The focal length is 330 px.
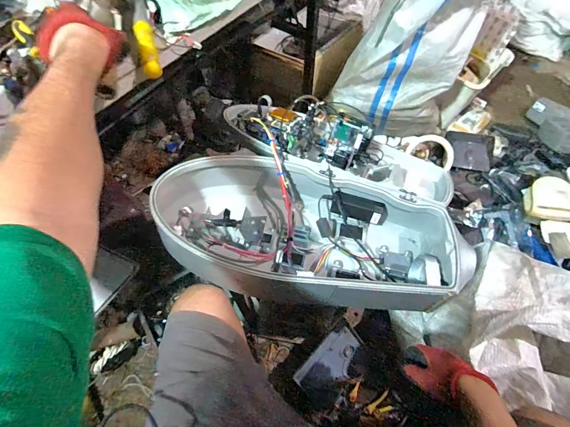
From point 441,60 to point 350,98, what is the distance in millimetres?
304

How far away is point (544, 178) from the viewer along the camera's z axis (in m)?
1.099

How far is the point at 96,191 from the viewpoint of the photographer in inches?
13.73

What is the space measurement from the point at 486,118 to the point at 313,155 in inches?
39.20

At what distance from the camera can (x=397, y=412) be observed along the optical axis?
84.4 centimetres

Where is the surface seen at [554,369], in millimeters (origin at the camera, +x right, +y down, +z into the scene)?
(576, 334, 699)

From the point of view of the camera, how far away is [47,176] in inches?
11.51

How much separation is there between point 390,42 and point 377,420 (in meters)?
1.072

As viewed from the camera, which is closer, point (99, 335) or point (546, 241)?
point (99, 335)

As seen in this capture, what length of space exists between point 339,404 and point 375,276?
16.35 inches

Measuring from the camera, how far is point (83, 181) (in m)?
0.332

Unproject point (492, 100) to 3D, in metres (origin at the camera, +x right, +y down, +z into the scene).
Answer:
(0.999, -0.541, 1.571)

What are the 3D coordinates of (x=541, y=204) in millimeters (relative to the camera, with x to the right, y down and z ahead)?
(827, -28, 1055)

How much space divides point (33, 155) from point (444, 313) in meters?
0.798

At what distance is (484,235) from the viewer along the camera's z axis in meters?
1.092

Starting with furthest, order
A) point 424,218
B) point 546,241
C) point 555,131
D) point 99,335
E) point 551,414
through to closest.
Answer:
point 555,131
point 546,241
point 99,335
point 424,218
point 551,414

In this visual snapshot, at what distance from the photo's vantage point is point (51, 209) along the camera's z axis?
28.7 cm

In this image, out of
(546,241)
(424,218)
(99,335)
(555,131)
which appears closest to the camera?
(424,218)

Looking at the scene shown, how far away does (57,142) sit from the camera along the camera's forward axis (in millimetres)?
314

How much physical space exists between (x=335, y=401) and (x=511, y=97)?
5.089 ft

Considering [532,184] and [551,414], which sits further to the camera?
[532,184]

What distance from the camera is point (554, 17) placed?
4.988ft

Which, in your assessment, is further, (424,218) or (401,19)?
(401,19)
